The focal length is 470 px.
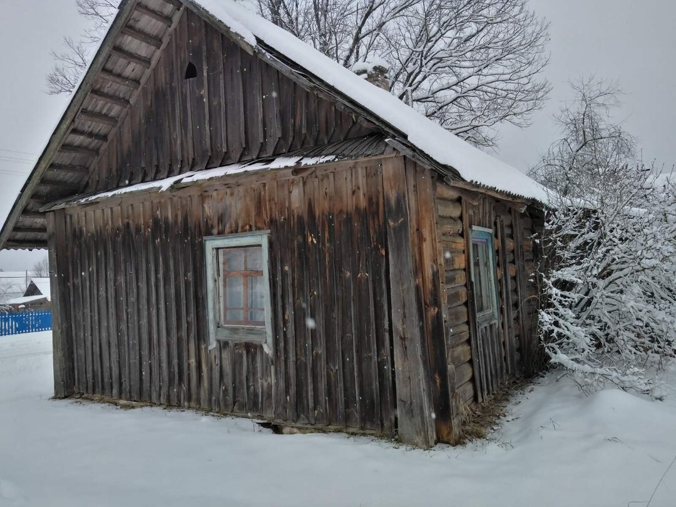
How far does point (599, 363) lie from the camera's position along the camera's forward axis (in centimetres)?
646

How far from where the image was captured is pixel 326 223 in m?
5.23

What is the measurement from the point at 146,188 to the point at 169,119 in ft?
3.65

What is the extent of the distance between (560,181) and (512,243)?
745 centimetres

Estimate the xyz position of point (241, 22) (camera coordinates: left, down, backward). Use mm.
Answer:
(1144, -2737, -5594)

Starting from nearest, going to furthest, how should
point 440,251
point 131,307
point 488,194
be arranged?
point 440,251 < point 488,194 < point 131,307

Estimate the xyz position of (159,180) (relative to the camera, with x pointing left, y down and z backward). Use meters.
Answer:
(2.45, -1.00, -6.48)

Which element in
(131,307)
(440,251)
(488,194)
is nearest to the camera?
(440,251)

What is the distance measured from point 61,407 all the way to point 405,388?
5.36 m

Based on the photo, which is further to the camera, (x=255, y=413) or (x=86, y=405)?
(x=86, y=405)

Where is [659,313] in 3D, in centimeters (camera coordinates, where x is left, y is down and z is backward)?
(-370, 69, -545)

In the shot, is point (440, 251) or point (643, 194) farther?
point (643, 194)

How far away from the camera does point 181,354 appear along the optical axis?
20.9ft

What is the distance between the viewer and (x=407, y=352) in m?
4.68

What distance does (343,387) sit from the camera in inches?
199

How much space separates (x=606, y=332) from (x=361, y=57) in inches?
519

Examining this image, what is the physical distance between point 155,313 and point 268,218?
93.3 inches

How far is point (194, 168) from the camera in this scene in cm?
638

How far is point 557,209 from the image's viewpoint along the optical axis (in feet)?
22.7

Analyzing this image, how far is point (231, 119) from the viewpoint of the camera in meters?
6.11

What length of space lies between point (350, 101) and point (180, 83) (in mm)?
3103

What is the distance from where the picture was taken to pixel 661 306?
5.72 meters
